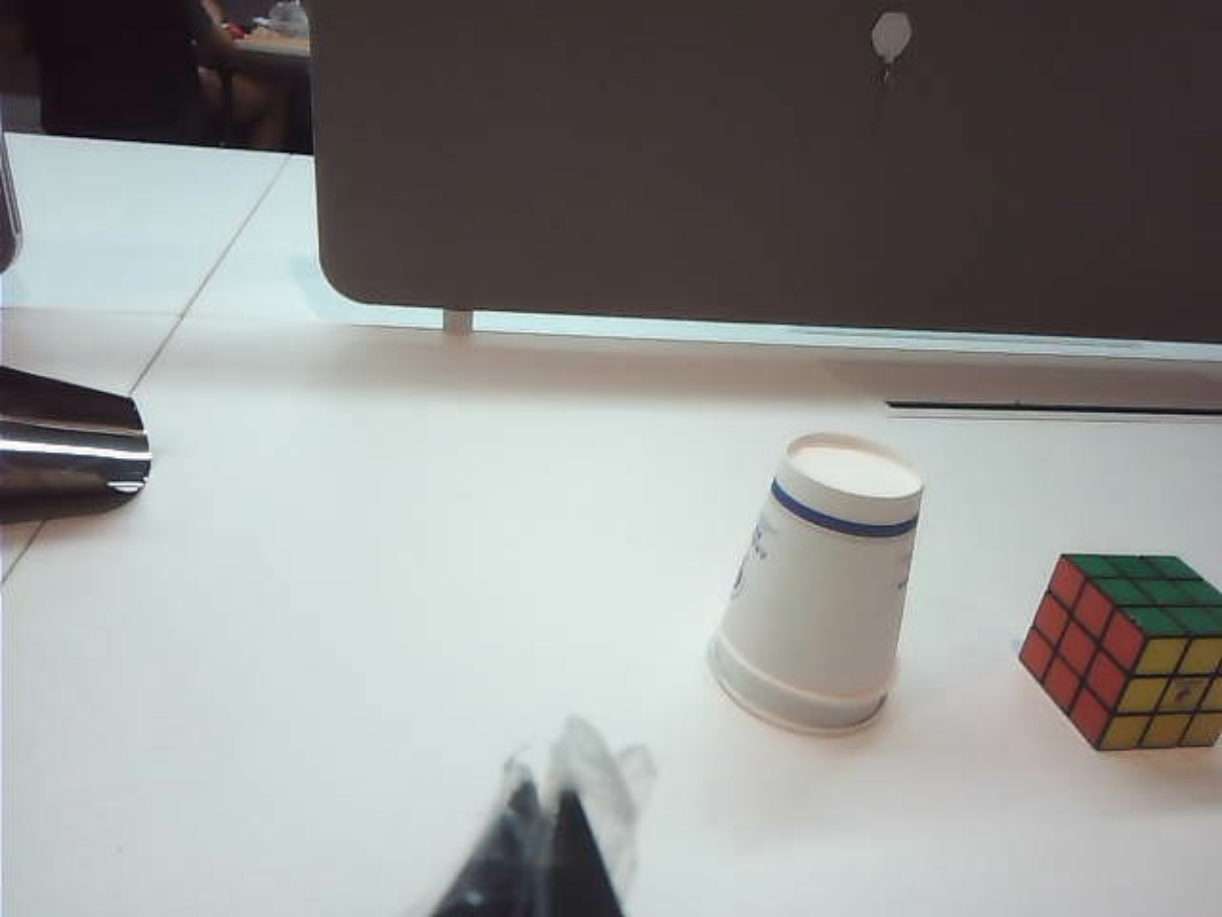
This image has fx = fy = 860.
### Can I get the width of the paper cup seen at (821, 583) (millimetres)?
Close to 62 millimetres.

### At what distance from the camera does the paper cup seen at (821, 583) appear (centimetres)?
That's 31.3 centimetres.

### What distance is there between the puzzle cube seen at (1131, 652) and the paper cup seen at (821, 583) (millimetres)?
124 millimetres or so.

